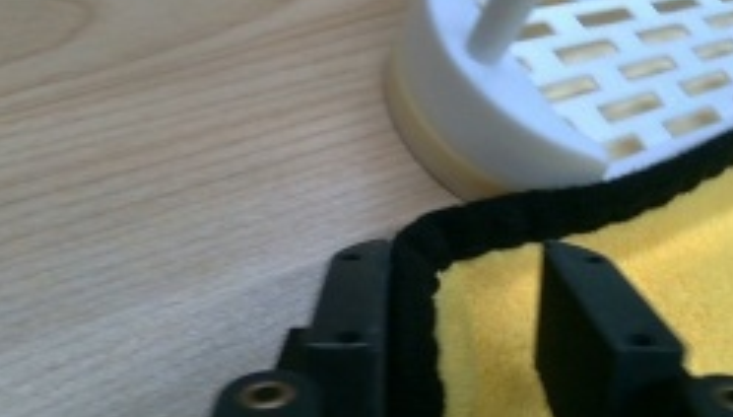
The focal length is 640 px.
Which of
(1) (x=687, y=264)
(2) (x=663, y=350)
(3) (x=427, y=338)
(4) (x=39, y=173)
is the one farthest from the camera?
(1) (x=687, y=264)

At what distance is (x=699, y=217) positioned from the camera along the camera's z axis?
0.472 feet

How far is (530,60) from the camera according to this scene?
0.481 feet

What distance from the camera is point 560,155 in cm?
11.8

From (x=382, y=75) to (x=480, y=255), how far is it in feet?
0.200

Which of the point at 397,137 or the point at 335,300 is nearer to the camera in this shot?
the point at 335,300

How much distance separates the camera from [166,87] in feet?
0.424

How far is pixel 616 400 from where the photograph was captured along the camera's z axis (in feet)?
0.228

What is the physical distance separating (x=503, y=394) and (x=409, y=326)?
18 mm

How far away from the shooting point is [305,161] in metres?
0.129

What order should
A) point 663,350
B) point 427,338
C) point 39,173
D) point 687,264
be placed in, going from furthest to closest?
point 687,264 → point 39,173 → point 427,338 → point 663,350

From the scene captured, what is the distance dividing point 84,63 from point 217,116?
26 millimetres

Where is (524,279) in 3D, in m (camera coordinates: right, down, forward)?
(0.026, 0.012, 0.105)

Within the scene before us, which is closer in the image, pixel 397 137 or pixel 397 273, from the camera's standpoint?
pixel 397 273

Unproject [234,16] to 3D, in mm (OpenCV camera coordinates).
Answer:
(-29, -42, 146)

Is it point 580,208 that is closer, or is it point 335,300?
point 335,300

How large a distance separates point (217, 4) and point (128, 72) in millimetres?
29

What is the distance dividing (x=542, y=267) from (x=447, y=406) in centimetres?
2.4

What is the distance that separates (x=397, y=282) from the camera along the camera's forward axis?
0.092m

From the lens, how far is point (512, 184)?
0.406 ft

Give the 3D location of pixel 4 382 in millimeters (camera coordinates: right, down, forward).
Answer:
(-51, 25, 91)

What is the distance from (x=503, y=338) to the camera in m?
0.097
